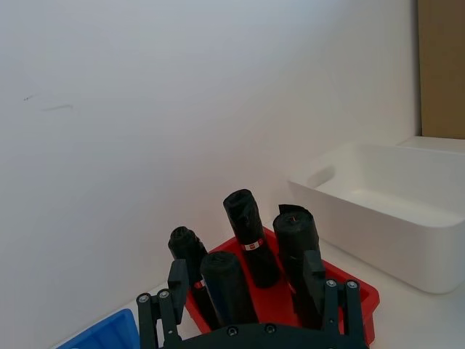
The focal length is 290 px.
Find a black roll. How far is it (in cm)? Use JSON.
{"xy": [241, 207], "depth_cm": 39.3}
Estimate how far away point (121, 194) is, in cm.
47.7
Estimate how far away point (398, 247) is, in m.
0.363
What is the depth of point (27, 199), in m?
0.414
